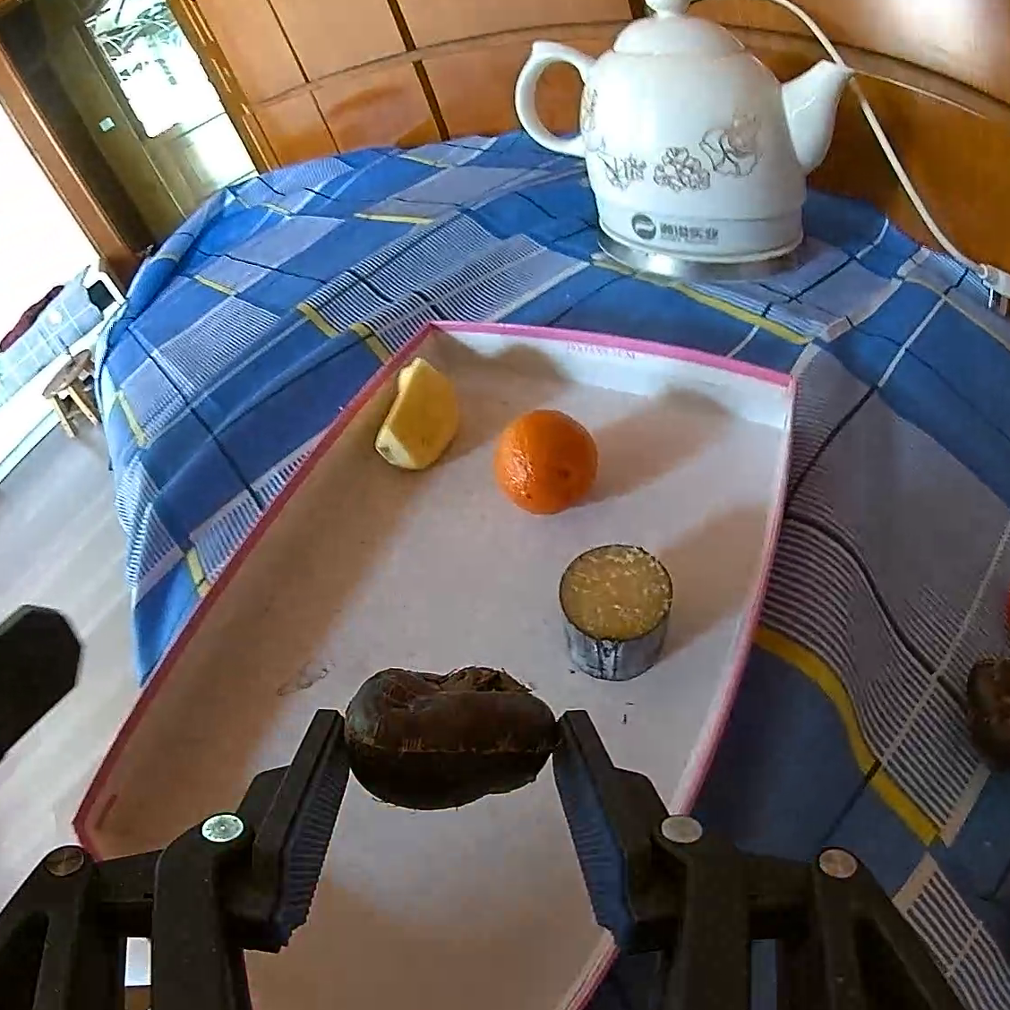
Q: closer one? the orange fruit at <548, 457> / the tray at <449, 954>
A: tray
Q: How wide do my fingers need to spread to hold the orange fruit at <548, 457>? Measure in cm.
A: 3.8
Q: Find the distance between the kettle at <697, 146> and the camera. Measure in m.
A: 0.208
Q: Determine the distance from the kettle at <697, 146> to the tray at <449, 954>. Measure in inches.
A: 15.0
